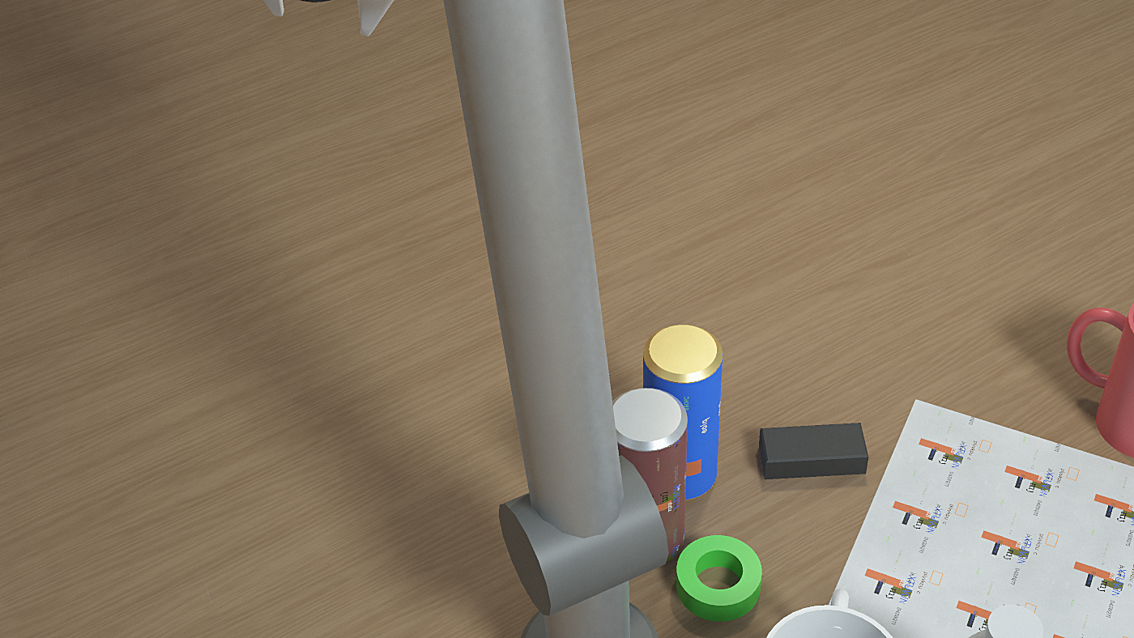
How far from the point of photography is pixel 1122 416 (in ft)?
3.53

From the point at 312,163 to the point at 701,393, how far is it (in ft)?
1.72

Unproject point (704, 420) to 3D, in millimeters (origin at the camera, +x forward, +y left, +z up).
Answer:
(1020, -93, -69)

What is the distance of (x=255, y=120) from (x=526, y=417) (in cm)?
72.0

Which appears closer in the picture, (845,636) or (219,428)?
(845,636)

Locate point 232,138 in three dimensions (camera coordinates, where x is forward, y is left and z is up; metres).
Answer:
(1.398, 0.310, 0.168)

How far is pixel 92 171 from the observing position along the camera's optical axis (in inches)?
54.01

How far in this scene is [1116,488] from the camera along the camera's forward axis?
1.07m

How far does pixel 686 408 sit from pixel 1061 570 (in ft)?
0.92

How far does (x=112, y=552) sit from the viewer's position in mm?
1070

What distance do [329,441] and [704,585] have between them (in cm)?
31.1

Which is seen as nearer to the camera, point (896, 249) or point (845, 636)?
point (845, 636)

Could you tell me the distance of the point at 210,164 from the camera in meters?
1.37

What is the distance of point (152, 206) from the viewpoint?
4.377 feet

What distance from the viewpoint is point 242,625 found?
1023 mm

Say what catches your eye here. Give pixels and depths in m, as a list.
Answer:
- can (697, 389): 0.993 m

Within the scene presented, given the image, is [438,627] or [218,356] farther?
[218,356]

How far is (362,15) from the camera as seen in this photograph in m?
1.00
